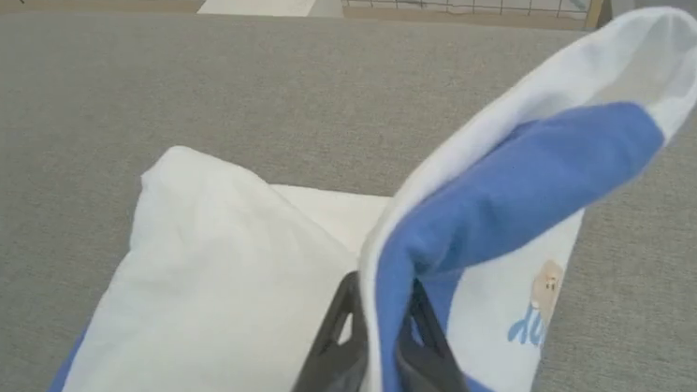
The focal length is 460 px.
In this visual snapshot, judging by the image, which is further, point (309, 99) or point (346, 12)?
point (346, 12)

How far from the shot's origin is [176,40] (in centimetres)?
42.8

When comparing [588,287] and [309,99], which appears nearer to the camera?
[588,287]

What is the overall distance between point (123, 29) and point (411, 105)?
312mm

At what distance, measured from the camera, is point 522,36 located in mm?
360

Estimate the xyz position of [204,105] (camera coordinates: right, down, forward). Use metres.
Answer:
(-0.107, -0.067, 0.358)

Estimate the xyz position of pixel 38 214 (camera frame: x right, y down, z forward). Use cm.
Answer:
(-20.8, 1.3, 31.4)

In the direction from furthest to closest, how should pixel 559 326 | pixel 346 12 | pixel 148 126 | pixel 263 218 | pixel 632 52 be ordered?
pixel 346 12 > pixel 148 126 > pixel 263 218 > pixel 559 326 > pixel 632 52

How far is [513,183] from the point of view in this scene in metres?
0.098

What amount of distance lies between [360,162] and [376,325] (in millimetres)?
214

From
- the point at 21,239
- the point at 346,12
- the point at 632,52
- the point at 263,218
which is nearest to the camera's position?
the point at 632,52

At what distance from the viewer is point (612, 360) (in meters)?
0.198

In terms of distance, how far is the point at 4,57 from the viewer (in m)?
0.476

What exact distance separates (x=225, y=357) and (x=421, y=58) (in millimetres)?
255

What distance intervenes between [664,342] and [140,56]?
43.5 cm

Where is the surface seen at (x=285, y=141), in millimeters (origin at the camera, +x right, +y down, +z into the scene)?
(-42, -36, 318)

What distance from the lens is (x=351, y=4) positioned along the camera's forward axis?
3.137ft

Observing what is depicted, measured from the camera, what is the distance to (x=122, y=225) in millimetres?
293

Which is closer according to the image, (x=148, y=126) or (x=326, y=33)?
(x=148, y=126)

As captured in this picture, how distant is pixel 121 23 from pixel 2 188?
0.213m

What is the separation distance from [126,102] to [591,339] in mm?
364

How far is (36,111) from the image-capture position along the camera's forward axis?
1.289ft

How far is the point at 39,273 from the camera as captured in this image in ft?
0.929
